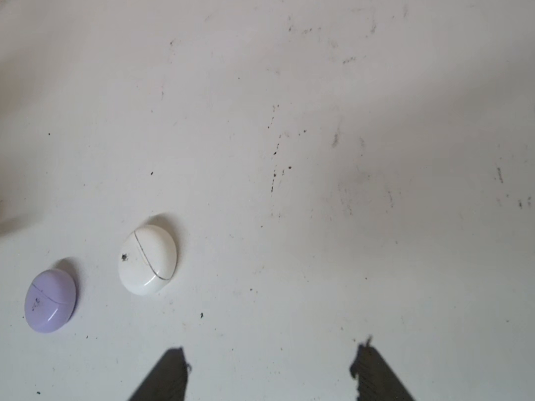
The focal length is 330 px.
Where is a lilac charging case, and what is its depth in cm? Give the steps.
Location: (51, 296)
Edge pixels: (27, 293), (73, 308)
Size in pixels = sqrt((73 - 27)^2 + (308 - 293)^2) = 48 px
Physical size: about 4.2 cm
Distance from the camera = focal length * physical size / size in pixels = 330 * 4.2 / 48 = 28.9 cm
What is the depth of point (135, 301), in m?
0.27
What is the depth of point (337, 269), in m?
0.22
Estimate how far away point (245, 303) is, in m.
0.23
